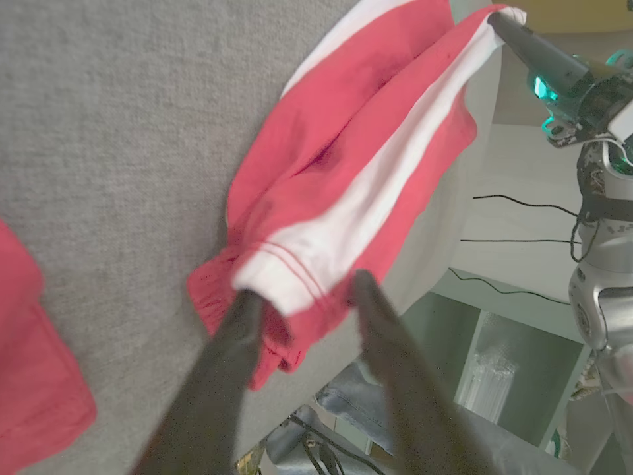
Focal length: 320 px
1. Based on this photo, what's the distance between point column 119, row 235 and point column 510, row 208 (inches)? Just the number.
45
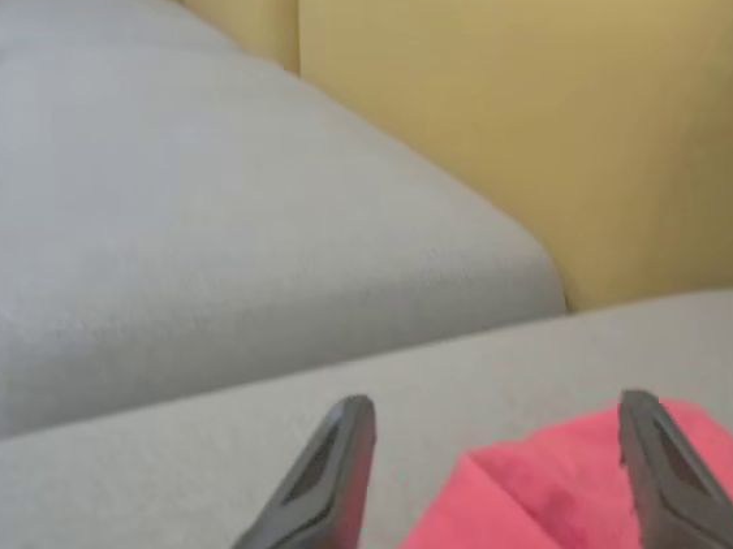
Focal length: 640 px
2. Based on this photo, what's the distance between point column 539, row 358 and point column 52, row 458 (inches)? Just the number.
12
